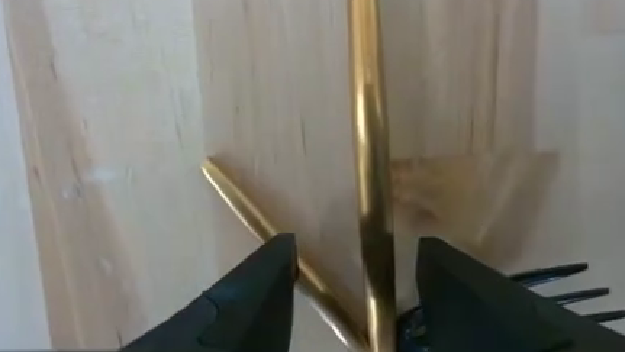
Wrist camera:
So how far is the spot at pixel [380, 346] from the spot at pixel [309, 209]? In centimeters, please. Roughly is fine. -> About 3 cm
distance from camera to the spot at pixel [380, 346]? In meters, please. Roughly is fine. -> About 0.11 m
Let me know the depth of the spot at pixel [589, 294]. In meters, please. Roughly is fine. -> About 0.11 m
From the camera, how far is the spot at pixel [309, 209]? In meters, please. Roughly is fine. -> About 0.11 m
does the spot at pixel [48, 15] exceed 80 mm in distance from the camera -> Yes
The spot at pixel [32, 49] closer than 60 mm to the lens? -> No
